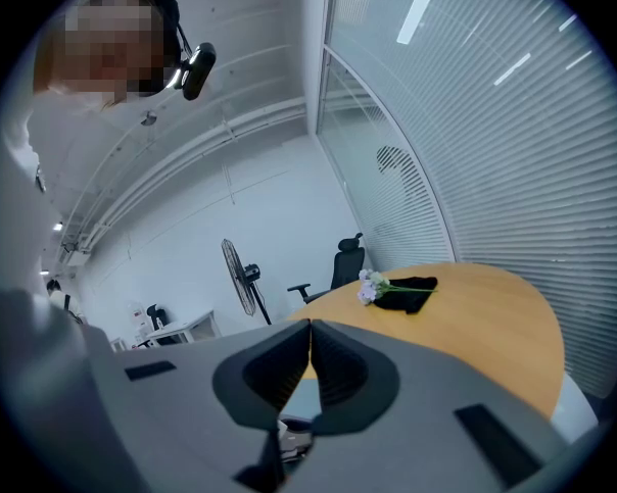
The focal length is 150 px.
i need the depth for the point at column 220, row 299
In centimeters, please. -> approx. 191.8 centimeters
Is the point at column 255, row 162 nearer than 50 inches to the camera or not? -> no
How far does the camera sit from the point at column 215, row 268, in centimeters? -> approx. 192.8 centimeters
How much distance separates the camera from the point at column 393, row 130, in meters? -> approx. 0.635 meters
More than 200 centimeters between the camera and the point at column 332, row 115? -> no
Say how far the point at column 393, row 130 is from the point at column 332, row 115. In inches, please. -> approx. 35.0 inches
